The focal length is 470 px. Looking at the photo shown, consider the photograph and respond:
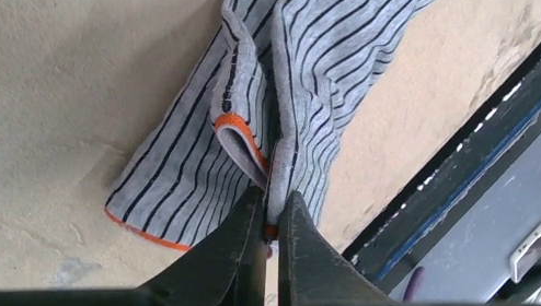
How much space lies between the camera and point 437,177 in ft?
1.125

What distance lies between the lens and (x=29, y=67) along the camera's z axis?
12.8 cm

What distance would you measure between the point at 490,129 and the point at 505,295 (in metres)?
0.735

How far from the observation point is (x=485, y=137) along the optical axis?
13.83 inches

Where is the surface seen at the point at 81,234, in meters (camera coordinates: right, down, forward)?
(-0.068, 0.029, 0.177)

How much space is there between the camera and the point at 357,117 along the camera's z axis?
0.236 m

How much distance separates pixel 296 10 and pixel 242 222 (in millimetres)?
73

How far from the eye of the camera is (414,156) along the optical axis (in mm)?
306

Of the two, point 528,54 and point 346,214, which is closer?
point 346,214

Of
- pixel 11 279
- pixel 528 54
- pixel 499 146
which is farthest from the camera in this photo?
pixel 499 146

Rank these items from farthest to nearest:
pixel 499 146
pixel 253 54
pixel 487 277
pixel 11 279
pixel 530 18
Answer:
pixel 487 277 → pixel 499 146 → pixel 530 18 → pixel 11 279 → pixel 253 54

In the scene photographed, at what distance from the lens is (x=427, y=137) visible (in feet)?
0.985

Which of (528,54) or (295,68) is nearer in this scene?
(295,68)

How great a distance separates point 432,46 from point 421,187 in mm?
130

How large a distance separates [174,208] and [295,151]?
0.057 metres

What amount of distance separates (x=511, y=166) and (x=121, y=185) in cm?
37.5

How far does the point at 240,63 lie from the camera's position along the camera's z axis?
5.46 inches

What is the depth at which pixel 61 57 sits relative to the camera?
0.131m

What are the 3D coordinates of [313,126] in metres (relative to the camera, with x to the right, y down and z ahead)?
(0.015, -0.009, 0.163)

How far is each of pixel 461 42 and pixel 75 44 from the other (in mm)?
204

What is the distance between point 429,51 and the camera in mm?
240

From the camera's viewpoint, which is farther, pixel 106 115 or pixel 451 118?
pixel 451 118

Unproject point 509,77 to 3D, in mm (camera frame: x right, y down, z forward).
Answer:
(176, -56, 332)
